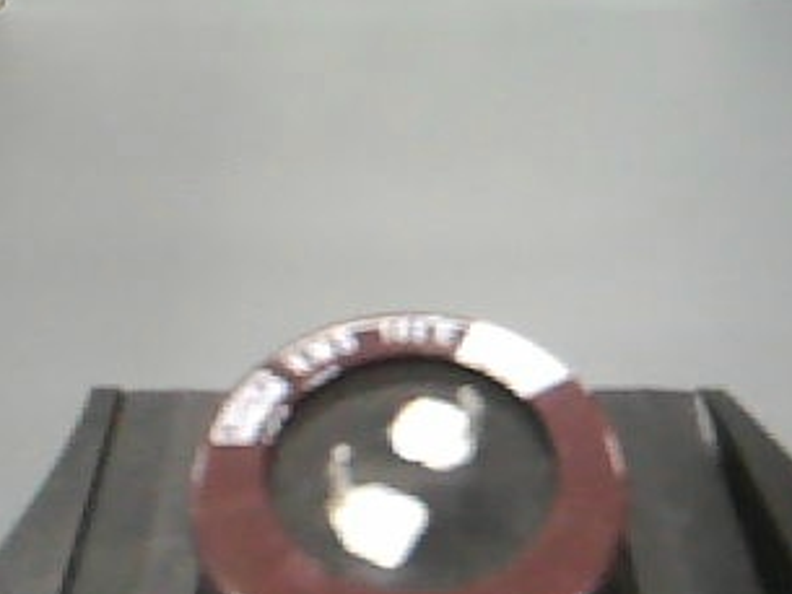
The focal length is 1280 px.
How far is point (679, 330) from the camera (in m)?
1.65
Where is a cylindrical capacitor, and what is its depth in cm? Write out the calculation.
Location: (411, 481)
Opposite edges: (201, 556), (616, 556)
Apparent span = 616 - 201 = 415 px
Physical span ~ 2.9 cm
Distance = focal length * physical span / apparent span = 1280 * 2.9 / 415 = 8.9 cm
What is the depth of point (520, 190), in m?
1.89
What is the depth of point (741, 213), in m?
1.83
